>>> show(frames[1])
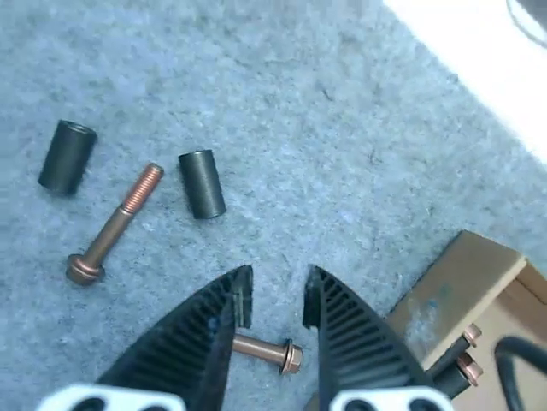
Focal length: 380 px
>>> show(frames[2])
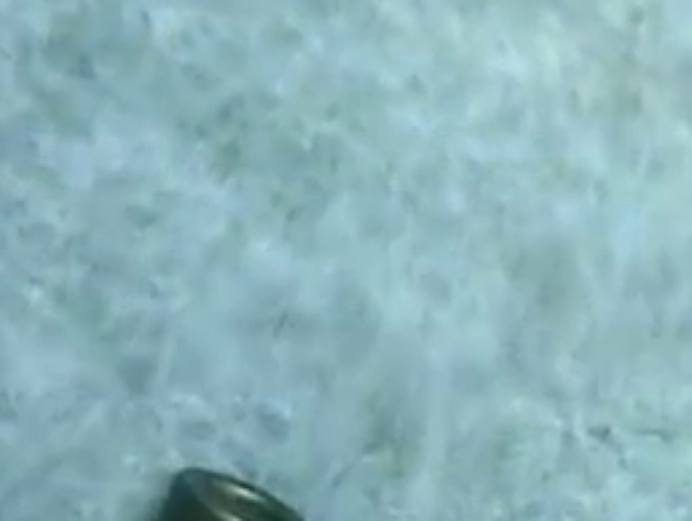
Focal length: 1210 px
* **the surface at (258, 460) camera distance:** 15.5 cm.
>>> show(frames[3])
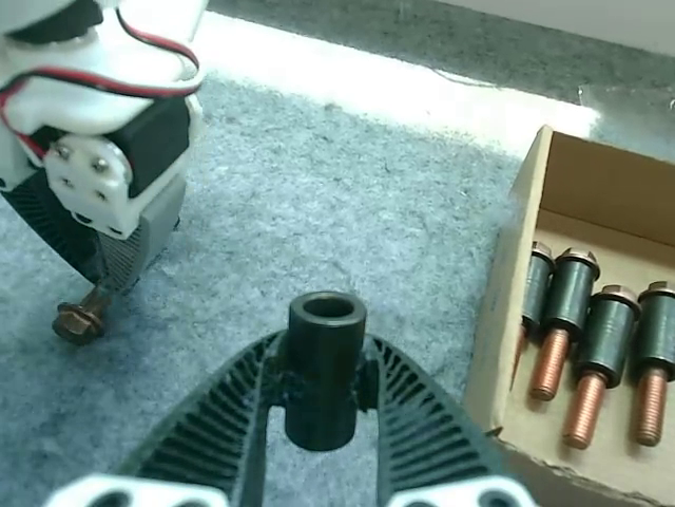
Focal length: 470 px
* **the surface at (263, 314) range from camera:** 21.1 cm.
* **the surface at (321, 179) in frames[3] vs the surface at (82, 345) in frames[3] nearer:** The surface at (82, 345) in frames[3].
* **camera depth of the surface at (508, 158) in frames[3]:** 28.7 cm.
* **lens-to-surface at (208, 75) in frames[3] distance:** 31.5 cm.
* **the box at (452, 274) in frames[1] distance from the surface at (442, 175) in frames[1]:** 5.6 cm.
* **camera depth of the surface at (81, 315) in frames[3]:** 18.9 cm.
